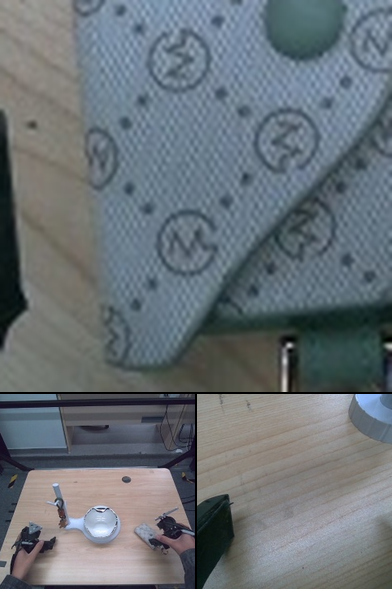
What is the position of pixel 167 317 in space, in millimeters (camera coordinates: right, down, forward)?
(-3, 16, 119)

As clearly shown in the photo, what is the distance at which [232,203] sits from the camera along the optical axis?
11.7 centimetres

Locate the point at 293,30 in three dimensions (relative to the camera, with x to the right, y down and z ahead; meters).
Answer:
(0.013, -0.022, 0.115)

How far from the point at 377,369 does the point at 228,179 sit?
38 mm

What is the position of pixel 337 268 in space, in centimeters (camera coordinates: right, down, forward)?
(2.0, 1.0, 12.1)

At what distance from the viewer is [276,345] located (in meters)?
0.141

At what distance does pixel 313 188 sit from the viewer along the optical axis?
0.378 feet

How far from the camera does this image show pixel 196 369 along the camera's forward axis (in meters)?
0.144

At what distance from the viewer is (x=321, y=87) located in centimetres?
11.5

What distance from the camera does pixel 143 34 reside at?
0.394 ft

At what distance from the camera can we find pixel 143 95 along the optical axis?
0.120m

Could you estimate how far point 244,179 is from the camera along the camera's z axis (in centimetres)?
11.7

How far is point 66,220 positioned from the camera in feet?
0.481
